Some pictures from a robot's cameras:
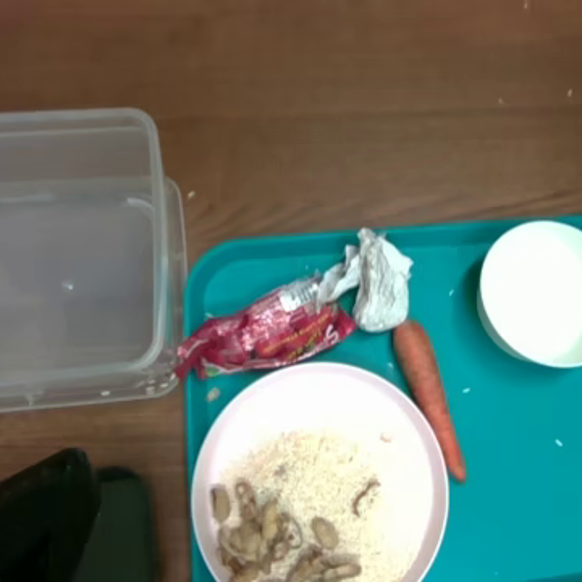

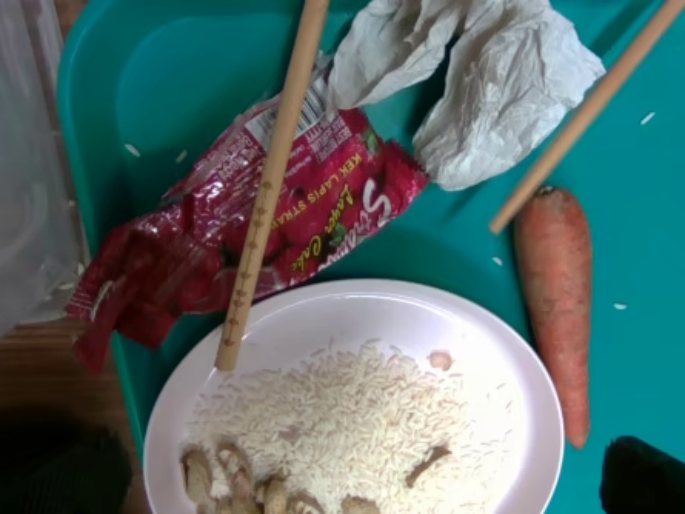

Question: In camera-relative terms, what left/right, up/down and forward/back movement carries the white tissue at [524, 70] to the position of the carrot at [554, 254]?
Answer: Right 2.9 cm; down 4.8 cm; forward 5.6 cm

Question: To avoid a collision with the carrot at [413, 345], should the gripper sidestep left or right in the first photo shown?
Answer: Left

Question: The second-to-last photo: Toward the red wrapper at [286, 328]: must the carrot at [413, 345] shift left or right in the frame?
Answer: Left

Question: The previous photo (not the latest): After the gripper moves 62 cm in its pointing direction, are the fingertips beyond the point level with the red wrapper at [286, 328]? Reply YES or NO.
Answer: YES

